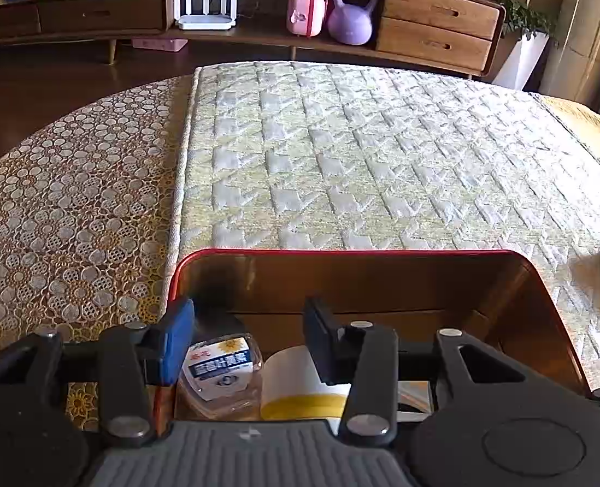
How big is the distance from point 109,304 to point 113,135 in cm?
18.8

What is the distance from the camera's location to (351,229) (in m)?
0.283

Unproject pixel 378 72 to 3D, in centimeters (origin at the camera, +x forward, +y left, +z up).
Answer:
(47.7, -10.3, 21.2)

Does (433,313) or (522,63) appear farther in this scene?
(522,63)

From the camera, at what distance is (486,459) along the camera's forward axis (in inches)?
2.02

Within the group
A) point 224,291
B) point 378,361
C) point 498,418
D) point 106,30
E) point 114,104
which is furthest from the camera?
point 106,30

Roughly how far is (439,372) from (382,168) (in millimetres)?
271

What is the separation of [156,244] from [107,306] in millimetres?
56

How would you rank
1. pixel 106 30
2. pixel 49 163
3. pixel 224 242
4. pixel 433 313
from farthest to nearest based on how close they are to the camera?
pixel 106 30
pixel 49 163
pixel 224 242
pixel 433 313

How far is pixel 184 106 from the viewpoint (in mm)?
382

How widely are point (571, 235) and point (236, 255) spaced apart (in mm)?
312

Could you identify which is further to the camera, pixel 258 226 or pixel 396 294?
pixel 258 226

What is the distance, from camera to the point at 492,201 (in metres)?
0.331

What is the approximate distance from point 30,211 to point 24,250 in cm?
4.1

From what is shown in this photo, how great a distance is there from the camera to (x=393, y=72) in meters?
0.491

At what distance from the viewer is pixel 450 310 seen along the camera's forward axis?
0.228 metres

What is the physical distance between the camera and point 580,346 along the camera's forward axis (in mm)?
233

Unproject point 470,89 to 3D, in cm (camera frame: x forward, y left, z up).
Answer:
(50.2, -24.1, 20.4)

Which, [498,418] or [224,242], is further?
[224,242]

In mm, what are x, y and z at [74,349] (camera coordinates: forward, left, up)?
(88, 54, -27)

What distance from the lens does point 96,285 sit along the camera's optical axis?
0.226 meters

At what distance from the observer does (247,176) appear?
31.0 centimetres

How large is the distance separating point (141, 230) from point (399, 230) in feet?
0.589
